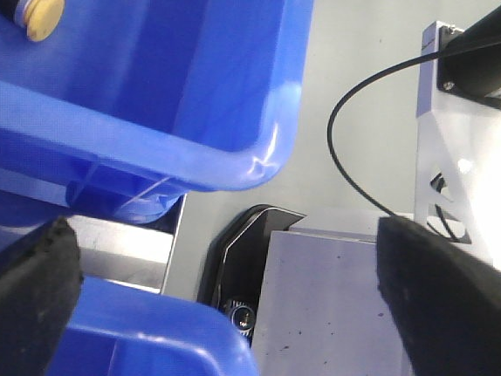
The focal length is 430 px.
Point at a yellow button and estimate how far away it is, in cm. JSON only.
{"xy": [44, 10], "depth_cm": 28.3}
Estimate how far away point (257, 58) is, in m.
0.205
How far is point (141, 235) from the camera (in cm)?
27.8
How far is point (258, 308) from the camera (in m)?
0.839
